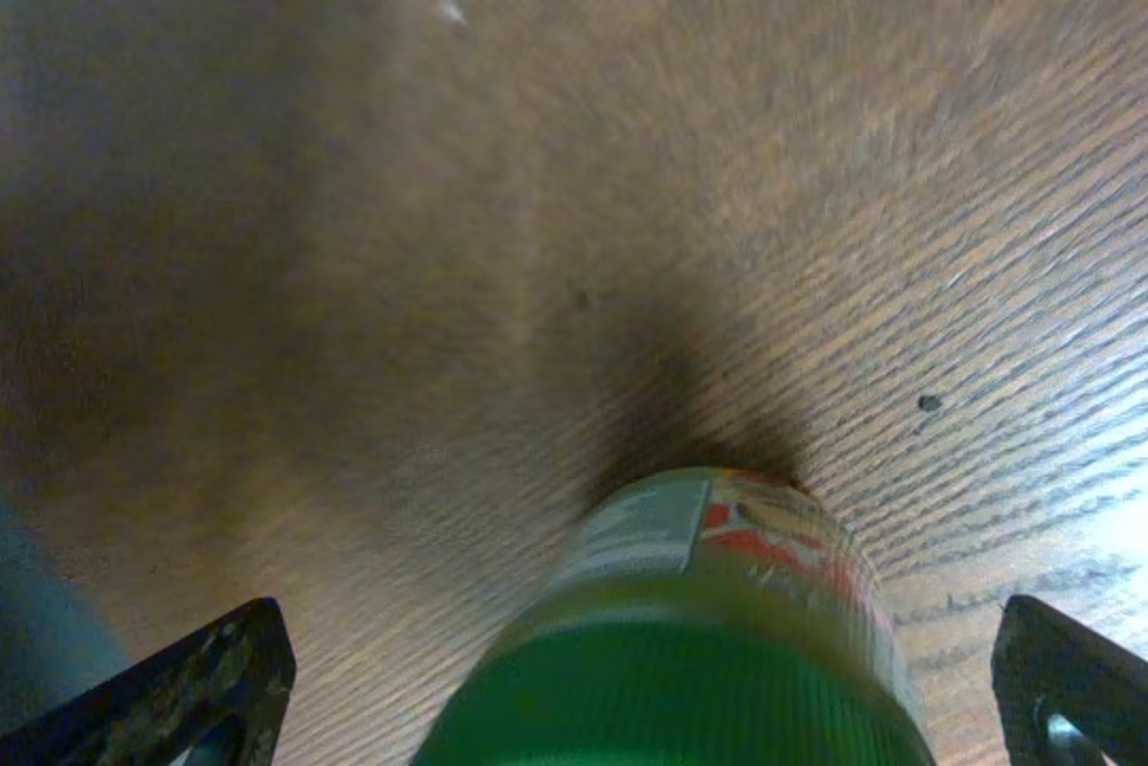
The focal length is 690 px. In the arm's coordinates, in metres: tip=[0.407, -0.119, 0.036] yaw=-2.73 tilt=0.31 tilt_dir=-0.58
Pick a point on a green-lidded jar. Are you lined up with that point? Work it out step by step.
Green-lidded jar: at (700, 650)
Going straight down, the gripper lands at: (688, 513)
Offset right in the image ≈ 0.009 m
Offset up in the image ≈ 0.009 m (measured in the arm's xy plane; from this camera angle, the point appears below the landing spot)
Image right, in the arm's axes = (cos(yaw), sin(yaw)) = (cos(-2.73), sin(-2.73)) = (-0.916, -0.400)
Image up, in the arm's axes = (-sin(yaw), cos(yaw)) = (0.400, -0.916)
Move = offset right · image right + offset up · image up = 0.009 · (-0.916, -0.400) + 0.009 · (0.400, -0.916) = (-0.005, -0.012) m
New position = tip + move = (0.407, -0.119) + (-0.005, -0.012) = (0.402, -0.131) m
Length of the move = √((-0.005)² + (-0.012)²) = 0.013 m
Lined up (within 0.02 m)? 0.013 < 0.02, so yes
